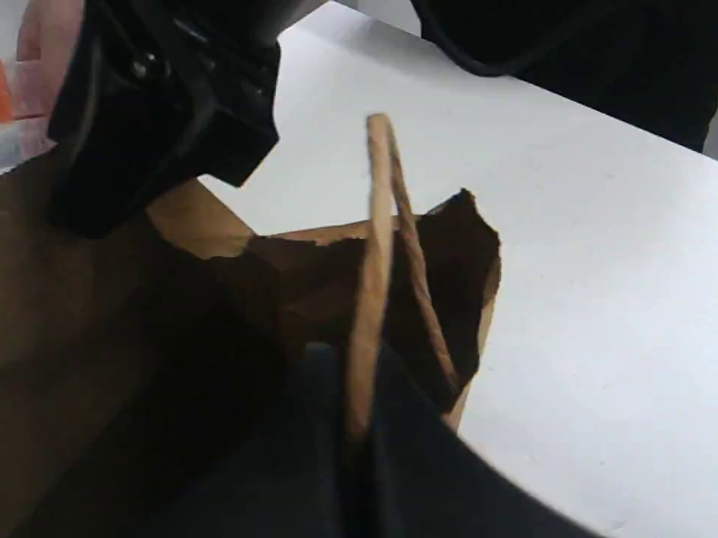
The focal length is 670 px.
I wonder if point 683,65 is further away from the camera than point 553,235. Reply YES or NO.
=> YES
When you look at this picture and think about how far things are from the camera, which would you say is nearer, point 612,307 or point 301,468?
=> point 301,468
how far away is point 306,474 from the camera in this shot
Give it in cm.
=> 7.5
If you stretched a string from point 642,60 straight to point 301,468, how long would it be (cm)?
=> 71.6
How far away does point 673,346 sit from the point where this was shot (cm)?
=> 49.4
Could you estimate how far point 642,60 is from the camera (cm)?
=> 68.7
